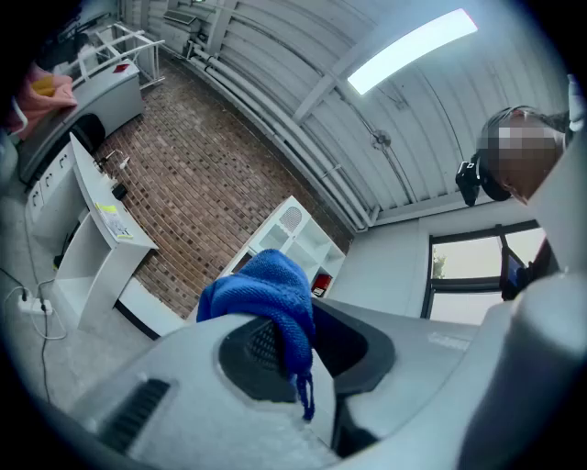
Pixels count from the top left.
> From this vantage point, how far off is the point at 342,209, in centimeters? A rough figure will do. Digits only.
199
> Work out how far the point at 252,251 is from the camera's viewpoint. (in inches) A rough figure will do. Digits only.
44
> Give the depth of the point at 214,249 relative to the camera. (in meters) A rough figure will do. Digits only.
1.22
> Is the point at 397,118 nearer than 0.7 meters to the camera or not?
no
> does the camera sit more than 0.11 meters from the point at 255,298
no
